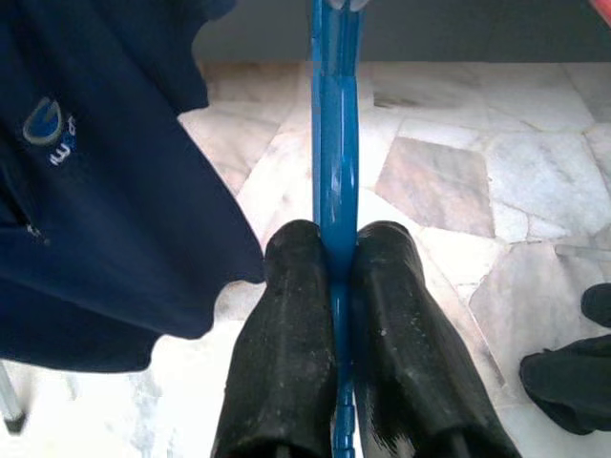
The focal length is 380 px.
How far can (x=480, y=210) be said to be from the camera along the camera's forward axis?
857mm

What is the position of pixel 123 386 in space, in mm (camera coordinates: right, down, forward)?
(-348, 300, 715)

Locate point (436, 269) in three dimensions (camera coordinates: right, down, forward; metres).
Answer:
(0.273, 0.084, 0.795)

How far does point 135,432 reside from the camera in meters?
0.674

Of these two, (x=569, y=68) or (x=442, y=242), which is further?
(x=569, y=68)

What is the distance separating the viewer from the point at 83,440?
26.45 inches

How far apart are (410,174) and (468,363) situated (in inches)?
35.45

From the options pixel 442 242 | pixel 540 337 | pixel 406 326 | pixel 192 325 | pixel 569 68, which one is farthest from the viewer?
pixel 569 68

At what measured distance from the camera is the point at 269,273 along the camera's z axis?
7.6cm

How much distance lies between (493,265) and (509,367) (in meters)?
0.206

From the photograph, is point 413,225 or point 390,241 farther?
point 413,225

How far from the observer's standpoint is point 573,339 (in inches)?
27.75

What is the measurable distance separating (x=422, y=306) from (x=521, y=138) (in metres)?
1.053

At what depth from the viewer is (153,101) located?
324 millimetres

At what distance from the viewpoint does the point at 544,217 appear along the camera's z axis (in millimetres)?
838

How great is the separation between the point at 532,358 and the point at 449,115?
25.47 inches

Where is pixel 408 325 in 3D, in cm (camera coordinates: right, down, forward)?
(1.6, 1.5, 6.0)

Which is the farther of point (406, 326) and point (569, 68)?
point (569, 68)

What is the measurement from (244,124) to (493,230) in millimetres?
682

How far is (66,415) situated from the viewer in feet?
2.276

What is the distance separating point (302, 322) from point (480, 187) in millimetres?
928

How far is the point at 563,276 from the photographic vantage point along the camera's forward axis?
0.770 m

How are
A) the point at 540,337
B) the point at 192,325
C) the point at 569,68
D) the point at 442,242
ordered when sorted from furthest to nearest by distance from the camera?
the point at 569,68
the point at 442,242
the point at 540,337
the point at 192,325
